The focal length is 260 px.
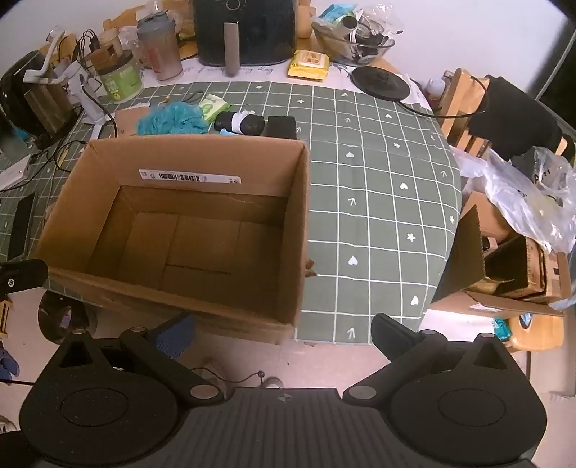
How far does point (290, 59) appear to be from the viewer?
586 millimetres

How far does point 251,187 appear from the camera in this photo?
0.300 m

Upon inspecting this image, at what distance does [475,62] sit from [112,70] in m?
1.180

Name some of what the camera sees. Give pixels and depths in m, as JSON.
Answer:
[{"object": "green checked tablecloth", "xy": [378, 202], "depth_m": 0.412}, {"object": "blue sponge", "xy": [173, 118], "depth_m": 0.357}]

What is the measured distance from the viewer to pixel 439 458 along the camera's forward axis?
0.032 meters

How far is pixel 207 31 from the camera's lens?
466 mm

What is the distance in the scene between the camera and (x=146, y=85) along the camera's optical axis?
54.9 cm

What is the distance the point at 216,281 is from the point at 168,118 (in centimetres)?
25.7

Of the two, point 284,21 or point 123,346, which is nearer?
point 123,346

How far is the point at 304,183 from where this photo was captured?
0.218 m

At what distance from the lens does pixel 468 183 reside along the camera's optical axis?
20.50 inches

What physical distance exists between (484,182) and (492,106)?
20.2cm

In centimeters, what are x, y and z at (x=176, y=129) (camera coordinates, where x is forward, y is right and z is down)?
(35.6, -16.2, -18.3)

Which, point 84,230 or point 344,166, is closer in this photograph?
point 84,230

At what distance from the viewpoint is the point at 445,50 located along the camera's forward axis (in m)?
0.644

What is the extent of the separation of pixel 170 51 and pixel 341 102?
42.5 cm

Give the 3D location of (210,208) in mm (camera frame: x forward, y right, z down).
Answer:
(356, -99, -58)
